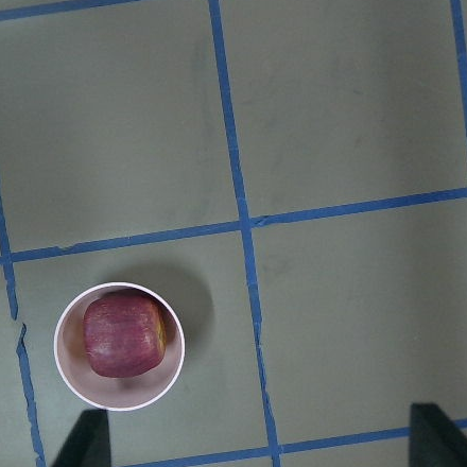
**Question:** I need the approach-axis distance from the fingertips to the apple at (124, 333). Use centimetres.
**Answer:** 29.2 cm

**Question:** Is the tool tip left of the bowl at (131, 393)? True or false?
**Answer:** false

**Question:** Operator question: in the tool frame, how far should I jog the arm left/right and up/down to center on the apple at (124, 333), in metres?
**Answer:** 0.103 m left, 0.060 m down

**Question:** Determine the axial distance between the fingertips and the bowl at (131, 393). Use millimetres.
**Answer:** 314 mm

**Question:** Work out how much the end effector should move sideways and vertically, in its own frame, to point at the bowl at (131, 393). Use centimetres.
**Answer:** 10.2 cm left, 12.7 cm down

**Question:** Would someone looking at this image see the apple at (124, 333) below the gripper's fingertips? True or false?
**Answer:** false

